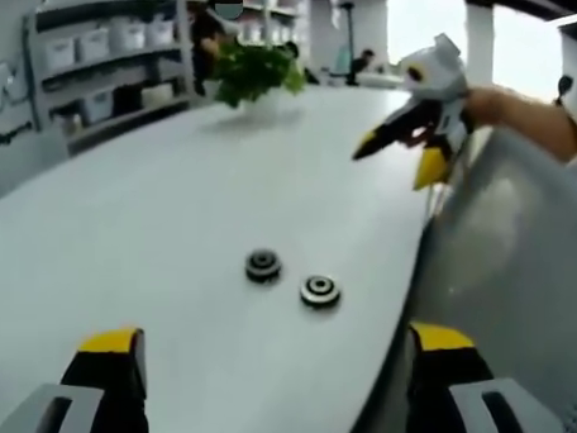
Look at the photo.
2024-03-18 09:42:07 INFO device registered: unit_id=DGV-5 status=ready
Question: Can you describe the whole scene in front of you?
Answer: A long white table fills much of the view, with two small ringed discs on it and a leafy green plant toward the far end. On the right, an arm reaches over the table with a white and black gripper that has yellow on its fingertips. Shelves holding bins stand in the background on the left, and bright windows are on the right.

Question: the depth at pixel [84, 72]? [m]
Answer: Roughly 1.65 metres from the viewpoint.

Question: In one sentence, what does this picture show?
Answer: Two small round objects with dark and light rings sit on a white table, with a hand-held gripper and a green plant further back.

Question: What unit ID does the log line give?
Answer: DGV-5

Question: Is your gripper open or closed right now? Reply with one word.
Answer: Open

